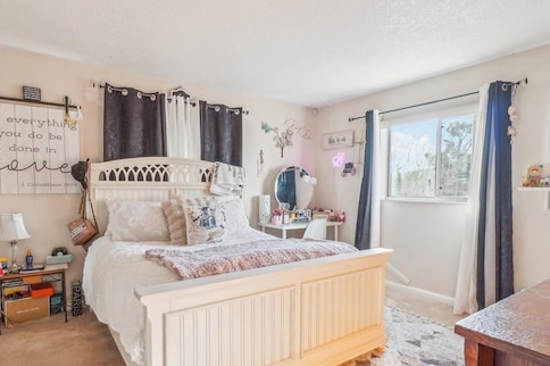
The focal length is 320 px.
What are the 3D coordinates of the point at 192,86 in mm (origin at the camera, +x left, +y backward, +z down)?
(922, -3613, -1086)

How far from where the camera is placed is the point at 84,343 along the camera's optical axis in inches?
95.3

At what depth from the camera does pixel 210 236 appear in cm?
262

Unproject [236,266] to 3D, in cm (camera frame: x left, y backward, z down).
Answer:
(21, -180, 46)

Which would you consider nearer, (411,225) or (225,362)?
(225,362)

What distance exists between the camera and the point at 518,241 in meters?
2.63

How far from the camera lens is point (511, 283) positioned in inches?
102

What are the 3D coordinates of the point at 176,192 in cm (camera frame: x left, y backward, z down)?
(99, -331, 9)

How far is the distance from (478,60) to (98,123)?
11.8ft

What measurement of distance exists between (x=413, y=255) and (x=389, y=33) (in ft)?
7.46

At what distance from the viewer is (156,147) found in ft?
10.9

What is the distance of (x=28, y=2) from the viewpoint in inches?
77.7

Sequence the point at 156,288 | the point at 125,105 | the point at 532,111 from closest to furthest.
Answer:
the point at 156,288
the point at 532,111
the point at 125,105

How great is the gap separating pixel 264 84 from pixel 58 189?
2.24m

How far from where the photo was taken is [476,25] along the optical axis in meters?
2.13

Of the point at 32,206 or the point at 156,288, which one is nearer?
the point at 156,288

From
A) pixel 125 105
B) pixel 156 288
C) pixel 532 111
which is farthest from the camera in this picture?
pixel 125 105

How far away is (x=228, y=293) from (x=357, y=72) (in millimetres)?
2427

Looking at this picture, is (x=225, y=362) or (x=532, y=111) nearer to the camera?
(x=225, y=362)

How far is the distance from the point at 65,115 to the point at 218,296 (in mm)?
2403

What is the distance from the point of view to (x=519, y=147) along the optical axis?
2.61 meters

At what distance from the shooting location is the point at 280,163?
4.32 metres

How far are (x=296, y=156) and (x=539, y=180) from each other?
2.71 m
